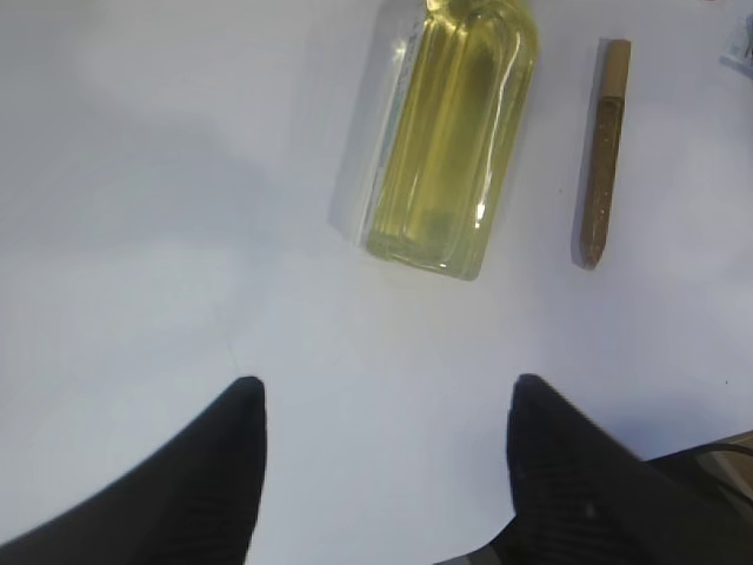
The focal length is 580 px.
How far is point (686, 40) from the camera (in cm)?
34.1
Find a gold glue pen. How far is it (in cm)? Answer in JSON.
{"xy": [602, 146], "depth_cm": 33.0}
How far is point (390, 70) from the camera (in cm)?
32.7
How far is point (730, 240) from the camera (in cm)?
35.1
